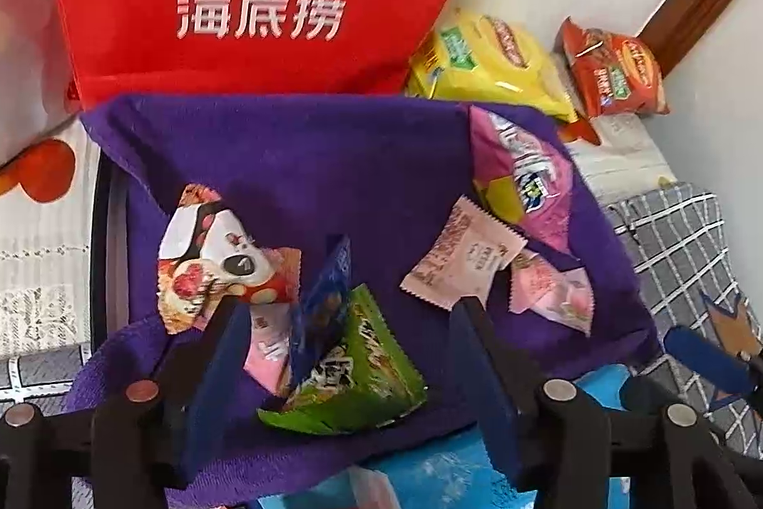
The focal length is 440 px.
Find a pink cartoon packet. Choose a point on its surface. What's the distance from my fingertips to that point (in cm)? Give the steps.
Where the fingertips would meet: pixel (348, 307), depth ≈ 13.1 cm
Pink cartoon packet: pixel (474, 246), depth ≈ 26.2 cm
Forward = object depth − fingertip depth = 26.2 − 13.1 = 13.1 cm
Right of the fingertips ≈ 7.7 cm
Down from the fingertips ≈ -0.2 cm
Total distance = √(forward² + right² + down²) = √(13.1² + 7.7² + (-0.2)²) = 15.2 cm
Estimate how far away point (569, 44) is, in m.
0.46
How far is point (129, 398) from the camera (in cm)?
6.9
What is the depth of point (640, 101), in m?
0.46
